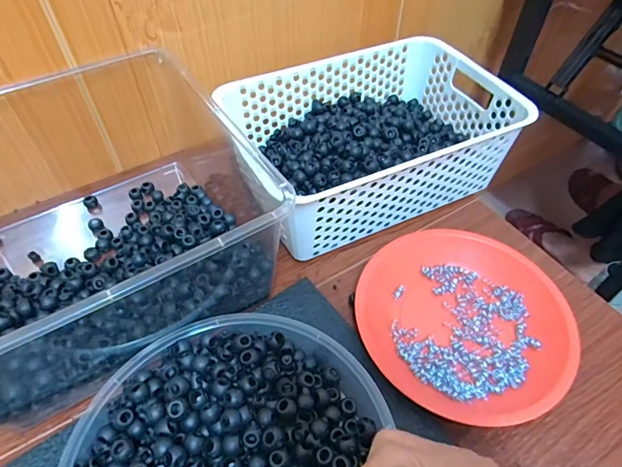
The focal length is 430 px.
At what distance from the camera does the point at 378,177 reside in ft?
1.332

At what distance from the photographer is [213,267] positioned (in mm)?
412

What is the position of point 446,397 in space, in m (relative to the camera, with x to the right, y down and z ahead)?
(0.113, 0.137, 0.359)

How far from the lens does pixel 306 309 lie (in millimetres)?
416

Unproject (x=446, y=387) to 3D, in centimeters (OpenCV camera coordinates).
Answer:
(11.6, 13.2, 36.7)

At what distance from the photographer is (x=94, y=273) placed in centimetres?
43.6

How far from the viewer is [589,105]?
59.78 inches

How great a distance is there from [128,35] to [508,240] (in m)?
0.480

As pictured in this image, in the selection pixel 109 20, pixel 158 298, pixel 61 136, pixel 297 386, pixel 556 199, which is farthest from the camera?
pixel 556 199

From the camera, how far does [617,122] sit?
143.4 cm

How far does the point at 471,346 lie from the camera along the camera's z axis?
398 mm

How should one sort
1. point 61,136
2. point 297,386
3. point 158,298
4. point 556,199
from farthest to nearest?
point 556,199, point 61,136, point 158,298, point 297,386

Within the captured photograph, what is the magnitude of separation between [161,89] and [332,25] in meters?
0.250

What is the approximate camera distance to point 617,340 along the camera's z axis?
40.5 cm

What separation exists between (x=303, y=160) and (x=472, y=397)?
0.287 meters

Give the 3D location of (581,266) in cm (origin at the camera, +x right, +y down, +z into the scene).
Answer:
(62.6, 7.6, 99.0)

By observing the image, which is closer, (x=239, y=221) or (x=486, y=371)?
(x=486, y=371)

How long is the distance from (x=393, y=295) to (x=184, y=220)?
0.241 meters

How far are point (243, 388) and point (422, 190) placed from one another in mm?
274

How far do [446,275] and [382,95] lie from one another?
278mm

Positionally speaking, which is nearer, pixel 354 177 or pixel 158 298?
pixel 158 298

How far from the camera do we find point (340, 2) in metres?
0.575

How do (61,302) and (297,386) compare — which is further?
(61,302)
